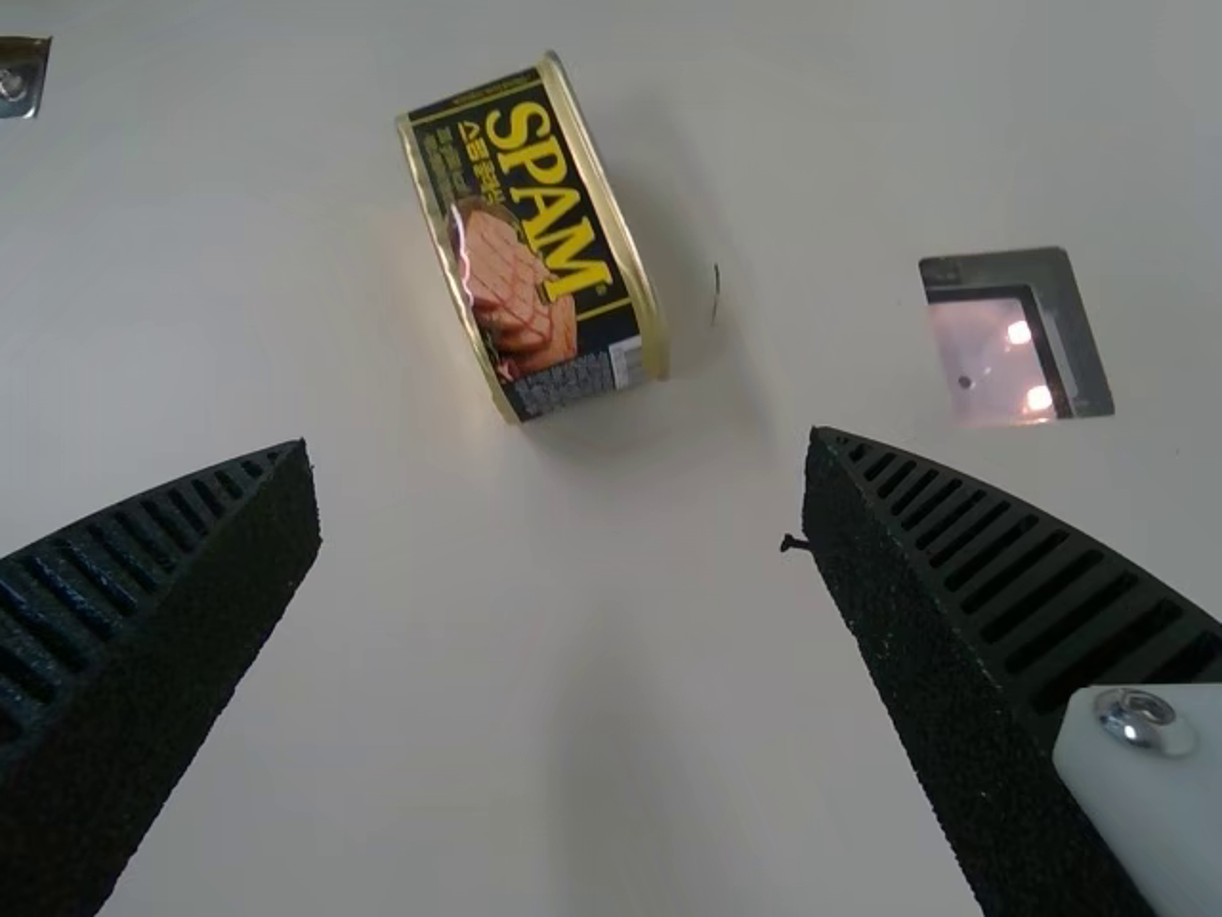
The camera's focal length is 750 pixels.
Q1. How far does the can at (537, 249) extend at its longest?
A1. That's around 9.5 cm.

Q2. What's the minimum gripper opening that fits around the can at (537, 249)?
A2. Probably around 4.9 cm.

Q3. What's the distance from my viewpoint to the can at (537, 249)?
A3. Roughly 19.9 cm from the viewpoint.

